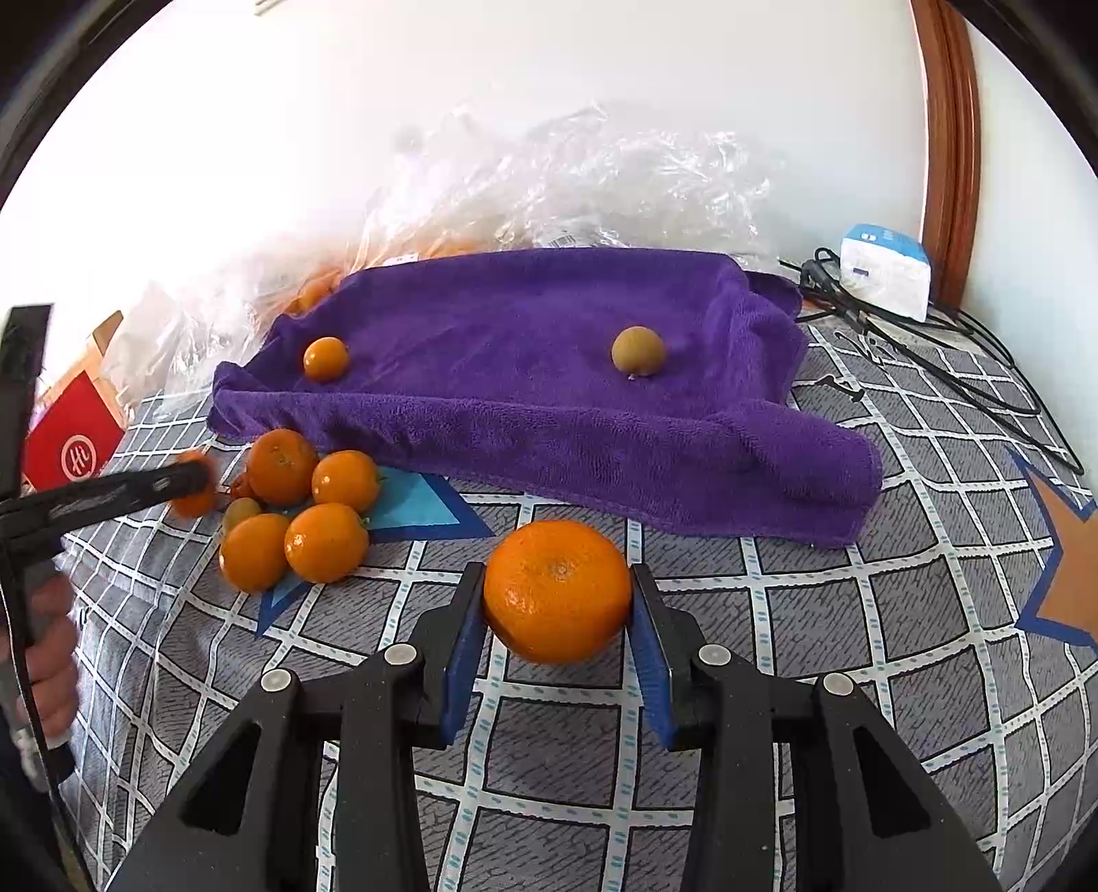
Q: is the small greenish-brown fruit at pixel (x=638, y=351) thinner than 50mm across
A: Yes.
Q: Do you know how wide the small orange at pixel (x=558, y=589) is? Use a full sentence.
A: A gripper closing on the small orange at pixel (x=558, y=589) needs an opening of about 37mm.
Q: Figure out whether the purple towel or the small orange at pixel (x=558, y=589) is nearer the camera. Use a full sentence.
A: In the depth comparison of the small orange at pixel (x=558, y=589) and the purple towel, the closer one is the small orange.
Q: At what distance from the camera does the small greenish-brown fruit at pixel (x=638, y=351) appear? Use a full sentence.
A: The estimated depth of the small greenish-brown fruit at pixel (x=638, y=351) from the camera is 205mm.
